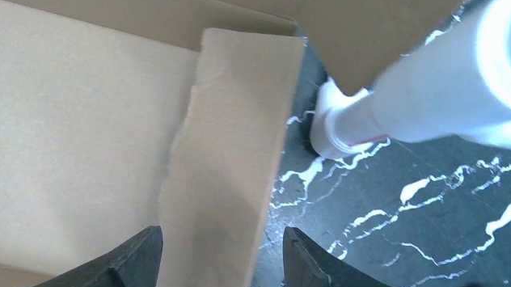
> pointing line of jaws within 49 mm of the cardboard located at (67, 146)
No.
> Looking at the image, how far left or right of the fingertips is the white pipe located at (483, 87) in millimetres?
70 mm to the right.
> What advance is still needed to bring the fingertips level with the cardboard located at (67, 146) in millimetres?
105 mm.
